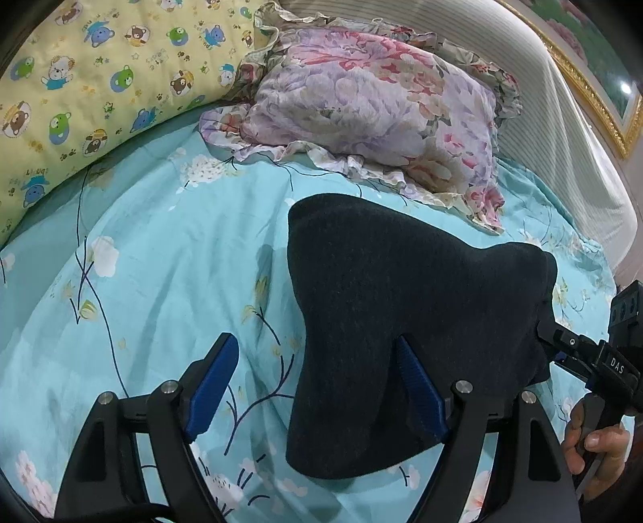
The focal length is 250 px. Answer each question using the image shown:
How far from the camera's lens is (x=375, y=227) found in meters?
0.13

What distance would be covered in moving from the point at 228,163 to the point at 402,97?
232 millimetres

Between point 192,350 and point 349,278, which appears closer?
point 349,278

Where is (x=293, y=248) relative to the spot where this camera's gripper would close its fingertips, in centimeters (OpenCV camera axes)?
(-1.2, -4.7, 0.2)

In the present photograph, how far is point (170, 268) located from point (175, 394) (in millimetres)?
121

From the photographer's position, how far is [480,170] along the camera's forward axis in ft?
0.94

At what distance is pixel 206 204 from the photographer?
0.20 m

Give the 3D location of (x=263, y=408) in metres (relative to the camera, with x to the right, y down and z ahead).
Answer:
(-0.032, 0.082, 0.130)

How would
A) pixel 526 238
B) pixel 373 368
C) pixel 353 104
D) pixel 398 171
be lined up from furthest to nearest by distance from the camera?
pixel 526 238, pixel 398 171, pixel 353 104, pixel 373 368

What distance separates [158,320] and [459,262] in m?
0.19

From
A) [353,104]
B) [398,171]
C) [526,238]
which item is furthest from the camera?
[526,238]

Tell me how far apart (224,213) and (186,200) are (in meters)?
0.04

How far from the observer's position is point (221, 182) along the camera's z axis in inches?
8.81

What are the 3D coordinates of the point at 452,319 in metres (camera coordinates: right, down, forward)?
(0.077, 0.027, 0.124)

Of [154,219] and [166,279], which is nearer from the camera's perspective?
[166,279]

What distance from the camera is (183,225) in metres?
0.18

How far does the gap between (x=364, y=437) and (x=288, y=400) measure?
62 millimetres

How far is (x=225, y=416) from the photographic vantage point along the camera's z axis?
120 millimetres

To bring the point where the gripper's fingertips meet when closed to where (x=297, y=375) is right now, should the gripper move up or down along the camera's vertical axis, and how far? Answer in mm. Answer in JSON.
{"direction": "down", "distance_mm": 31}

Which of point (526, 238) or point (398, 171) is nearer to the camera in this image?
point (398, 171)

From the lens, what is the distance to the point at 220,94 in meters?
0.25

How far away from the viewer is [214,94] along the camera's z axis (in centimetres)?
23.9

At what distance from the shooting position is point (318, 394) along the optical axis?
9.3 cm

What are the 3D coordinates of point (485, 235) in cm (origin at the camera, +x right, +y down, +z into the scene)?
(24.7, -5.2, 29.8)

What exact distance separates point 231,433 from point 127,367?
77 mm

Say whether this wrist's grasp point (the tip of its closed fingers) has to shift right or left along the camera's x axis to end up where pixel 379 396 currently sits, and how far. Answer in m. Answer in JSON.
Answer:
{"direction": "right", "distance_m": 0.027}

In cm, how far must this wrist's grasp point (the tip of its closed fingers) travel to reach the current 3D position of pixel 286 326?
3.7
